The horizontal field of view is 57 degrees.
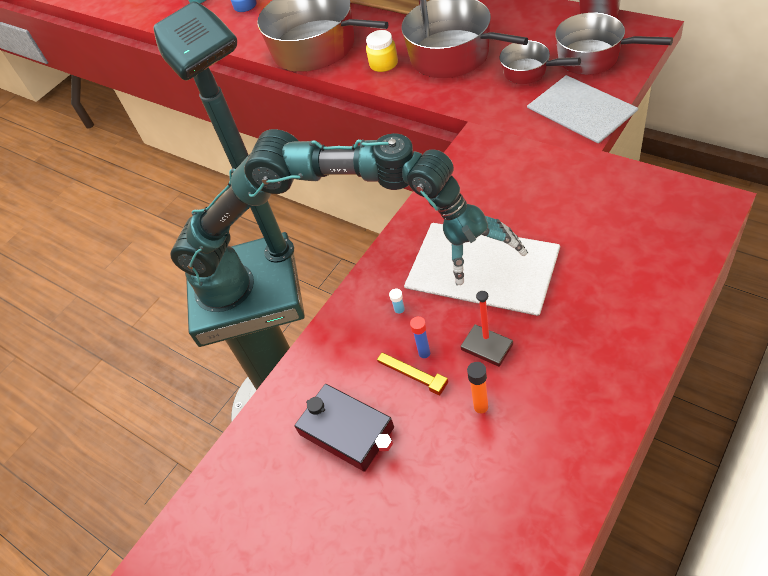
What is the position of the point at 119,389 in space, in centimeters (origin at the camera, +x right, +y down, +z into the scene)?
(-107.4, 41.2, 287.1)

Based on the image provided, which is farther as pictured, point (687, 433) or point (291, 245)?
point (687, 433)

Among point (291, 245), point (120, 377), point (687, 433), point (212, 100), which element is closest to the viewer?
point (212, 100)

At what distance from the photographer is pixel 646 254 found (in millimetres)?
1703

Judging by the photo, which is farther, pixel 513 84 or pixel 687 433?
pixel 687 433

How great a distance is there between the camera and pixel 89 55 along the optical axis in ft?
9.973

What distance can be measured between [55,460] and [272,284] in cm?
136.1

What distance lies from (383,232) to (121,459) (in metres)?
1.495

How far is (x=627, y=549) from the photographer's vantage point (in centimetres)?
218.5

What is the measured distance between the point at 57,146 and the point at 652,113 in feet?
10.217

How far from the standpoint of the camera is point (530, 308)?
5.415ft

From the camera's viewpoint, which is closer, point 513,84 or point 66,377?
point 513,84

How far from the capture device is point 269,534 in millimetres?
1439

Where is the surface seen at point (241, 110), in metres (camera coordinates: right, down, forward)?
(-0.541, -0.674, 2.684)

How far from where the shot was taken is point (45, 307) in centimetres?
321.5

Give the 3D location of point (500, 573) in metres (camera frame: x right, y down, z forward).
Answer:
(0.218, 0.533, 1.321)

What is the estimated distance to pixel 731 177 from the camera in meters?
3.010

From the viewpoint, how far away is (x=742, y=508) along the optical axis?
101.2 cm

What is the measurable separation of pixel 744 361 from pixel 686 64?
3.915ft

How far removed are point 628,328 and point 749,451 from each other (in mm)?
372

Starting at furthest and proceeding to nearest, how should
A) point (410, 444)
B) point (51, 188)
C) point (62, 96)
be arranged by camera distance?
point (62, 96) > point (51, 188) > point (410, 444)

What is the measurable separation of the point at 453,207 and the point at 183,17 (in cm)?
69.1

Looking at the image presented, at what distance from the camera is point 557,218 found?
5.961ft
